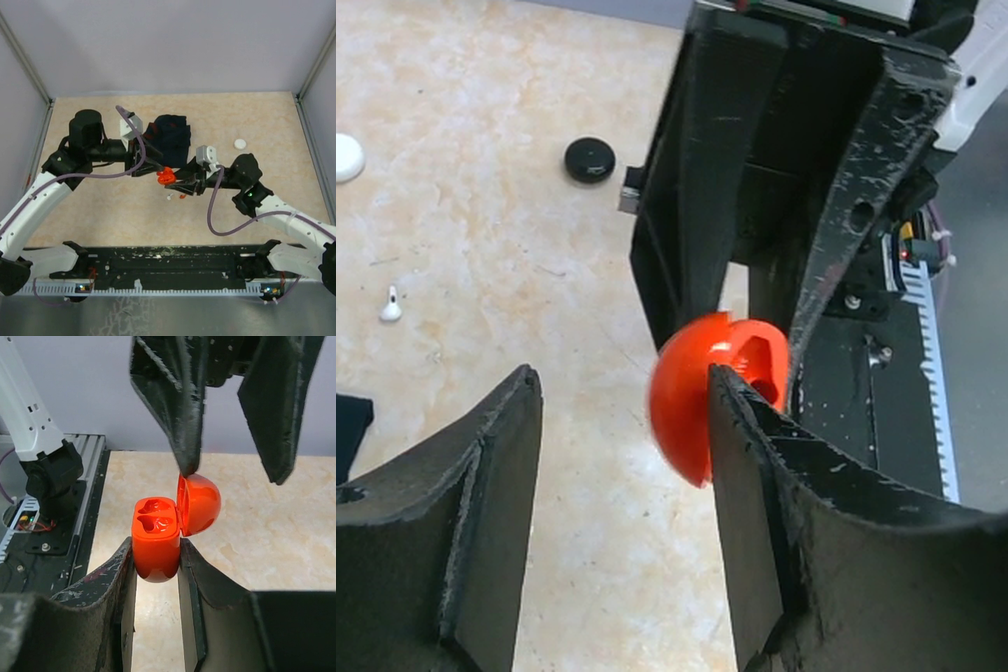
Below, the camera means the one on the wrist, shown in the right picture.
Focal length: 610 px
The physical width of the black disc seen at <592, 159> comes out to 4.7 cm.
